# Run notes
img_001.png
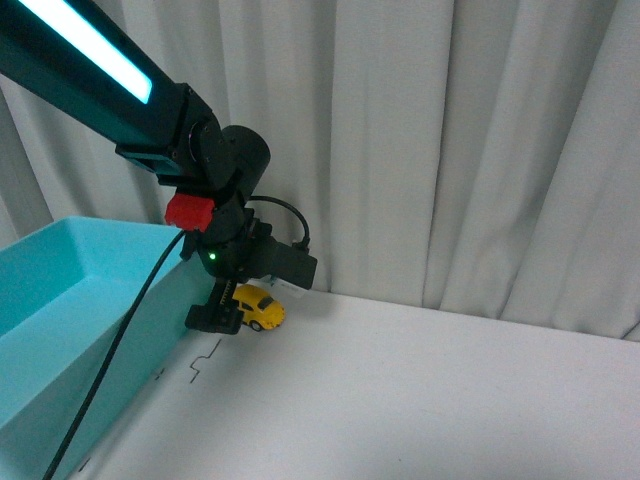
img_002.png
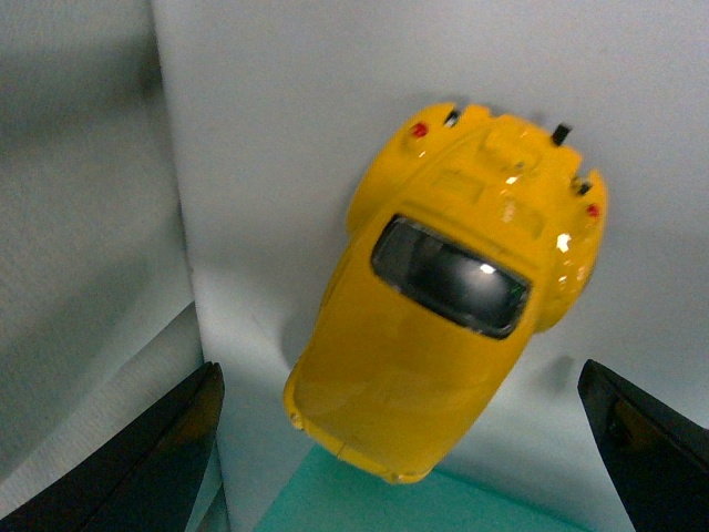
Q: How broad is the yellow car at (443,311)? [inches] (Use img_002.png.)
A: around 1.4 inches
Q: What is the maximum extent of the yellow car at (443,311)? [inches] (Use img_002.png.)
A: around 3.2 inches
